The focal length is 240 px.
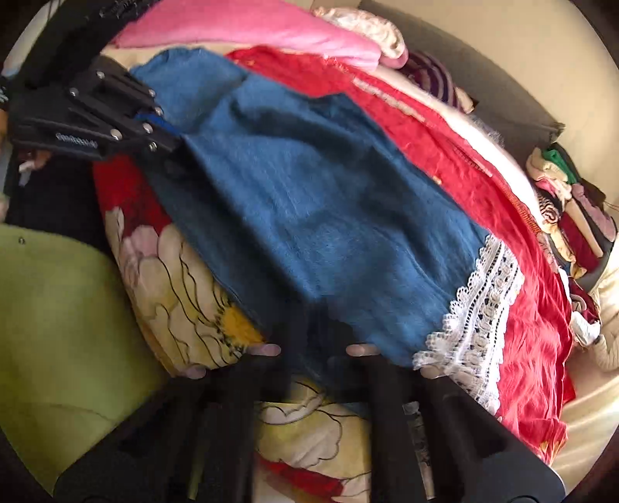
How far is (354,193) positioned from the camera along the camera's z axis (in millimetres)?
174

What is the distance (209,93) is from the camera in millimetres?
210

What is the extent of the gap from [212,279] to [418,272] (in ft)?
0.438

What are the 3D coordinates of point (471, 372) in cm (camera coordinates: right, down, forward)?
(10.5, 8.1, 11.2)

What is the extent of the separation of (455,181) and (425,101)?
0.787 m

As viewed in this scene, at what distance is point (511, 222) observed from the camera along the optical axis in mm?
304

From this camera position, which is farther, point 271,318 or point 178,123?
point 178,123

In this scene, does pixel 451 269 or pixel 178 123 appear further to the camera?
pixel 178 123

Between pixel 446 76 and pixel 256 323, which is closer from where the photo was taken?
pixel 256 323

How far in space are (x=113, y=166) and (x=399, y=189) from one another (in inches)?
10.03

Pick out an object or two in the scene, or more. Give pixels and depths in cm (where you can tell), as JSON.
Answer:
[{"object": "lace hem", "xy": [480, 310]}, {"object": "denim", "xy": [310, 201], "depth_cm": 16.3}]

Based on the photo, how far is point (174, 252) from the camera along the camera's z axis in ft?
0.450

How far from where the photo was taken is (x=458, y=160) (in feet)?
1.221

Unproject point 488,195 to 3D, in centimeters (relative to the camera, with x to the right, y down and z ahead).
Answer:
(33.2, -9.6, 34.2)

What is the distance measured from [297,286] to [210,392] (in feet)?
0.253

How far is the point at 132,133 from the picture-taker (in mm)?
99

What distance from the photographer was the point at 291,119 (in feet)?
0.618

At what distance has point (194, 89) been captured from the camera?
0.662ft
